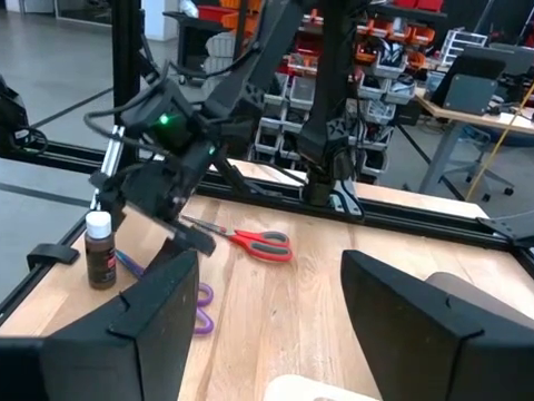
**Question:** Please find the distance between the white cap at (x=97, y=218) and the gripper's fingertips.
(a) 72.2cm
(b) 34.1cm
(c) 16.2cm
(d) 152.4cm
**Answer:** b

**Question:** Is the small bottle rightward of where the gripper currently is?
(a) Yes
(b) No
**Answer:** b

**Question:** How far in front of the tool tip does the small bottle sit along the tool axis, ignoring sideways offset?
(a) 46.4cm
(b) 78.4cm
(c) 16.2cm
(d) 27.4cm
**Answer:** d

